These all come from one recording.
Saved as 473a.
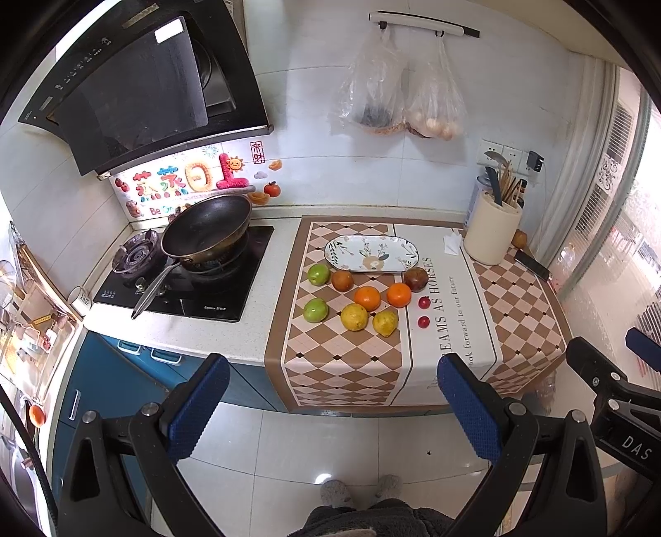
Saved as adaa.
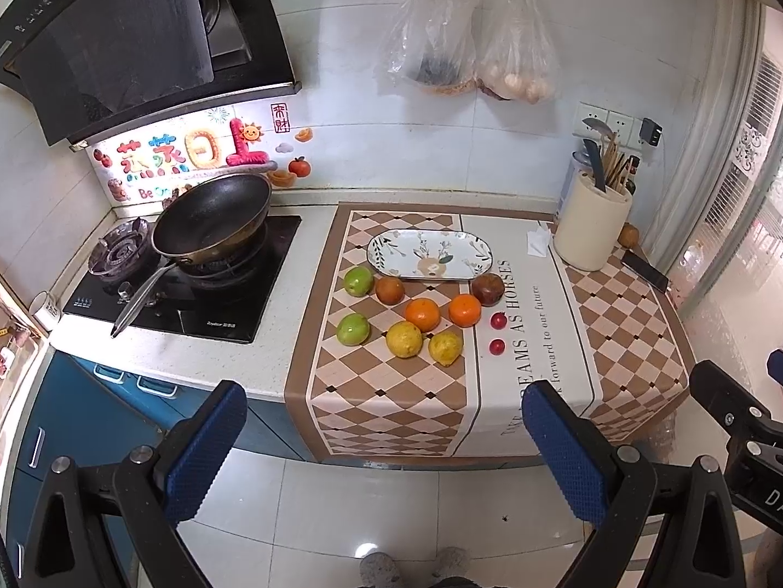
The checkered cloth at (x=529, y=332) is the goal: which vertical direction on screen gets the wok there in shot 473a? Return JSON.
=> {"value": "down"}
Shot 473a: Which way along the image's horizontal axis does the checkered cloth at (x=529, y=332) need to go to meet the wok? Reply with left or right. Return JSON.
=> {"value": "left"}
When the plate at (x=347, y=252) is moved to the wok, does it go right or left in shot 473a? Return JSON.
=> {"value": "left"}
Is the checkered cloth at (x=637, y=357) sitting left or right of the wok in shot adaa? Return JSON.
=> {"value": "right"}
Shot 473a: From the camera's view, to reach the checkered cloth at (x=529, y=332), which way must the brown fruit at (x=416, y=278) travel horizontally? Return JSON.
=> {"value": "right"}
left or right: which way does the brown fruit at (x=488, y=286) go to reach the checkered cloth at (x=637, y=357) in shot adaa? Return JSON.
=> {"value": "right"}
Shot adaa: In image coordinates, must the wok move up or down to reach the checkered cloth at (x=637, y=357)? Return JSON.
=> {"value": "down"}
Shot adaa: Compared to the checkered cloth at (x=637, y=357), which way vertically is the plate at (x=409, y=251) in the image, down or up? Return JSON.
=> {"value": "up"}
